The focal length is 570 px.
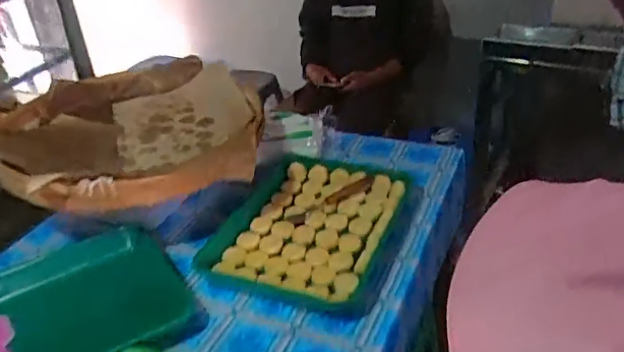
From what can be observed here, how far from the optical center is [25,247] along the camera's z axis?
3.376 feet

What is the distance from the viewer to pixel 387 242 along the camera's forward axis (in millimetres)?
875

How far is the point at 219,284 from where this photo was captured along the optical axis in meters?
0.865

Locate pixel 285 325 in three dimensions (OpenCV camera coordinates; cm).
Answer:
(-3.8, 20.9, 79.5)

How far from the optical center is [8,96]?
5.376 feet

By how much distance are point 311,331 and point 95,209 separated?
390 mm

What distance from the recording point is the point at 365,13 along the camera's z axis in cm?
193.3

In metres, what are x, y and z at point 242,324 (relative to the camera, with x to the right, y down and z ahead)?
(-0.100, 0.212, 0.810)

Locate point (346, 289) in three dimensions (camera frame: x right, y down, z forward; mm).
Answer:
(49, 163, 812)

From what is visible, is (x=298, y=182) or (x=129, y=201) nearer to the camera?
(x=129, y=201)

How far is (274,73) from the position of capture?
8.936 ft

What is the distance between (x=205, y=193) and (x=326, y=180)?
0.793 ft

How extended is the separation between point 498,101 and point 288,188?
0.809m

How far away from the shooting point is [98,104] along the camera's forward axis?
119.3cm

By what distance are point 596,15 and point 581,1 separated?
73 millimetres

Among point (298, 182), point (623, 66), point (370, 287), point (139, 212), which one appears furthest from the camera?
point (623, 66)

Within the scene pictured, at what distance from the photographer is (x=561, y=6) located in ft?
4.725

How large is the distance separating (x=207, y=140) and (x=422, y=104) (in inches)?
25.30

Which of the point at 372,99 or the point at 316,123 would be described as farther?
the point at 372,99

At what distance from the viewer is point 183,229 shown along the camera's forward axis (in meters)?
0.988

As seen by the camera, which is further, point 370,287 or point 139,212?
point 139,212

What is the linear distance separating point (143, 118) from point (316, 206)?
443mm

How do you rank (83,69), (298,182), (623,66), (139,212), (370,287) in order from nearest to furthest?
(370,287)
(139,212)
(298,182)
(623,66)
(83,69)
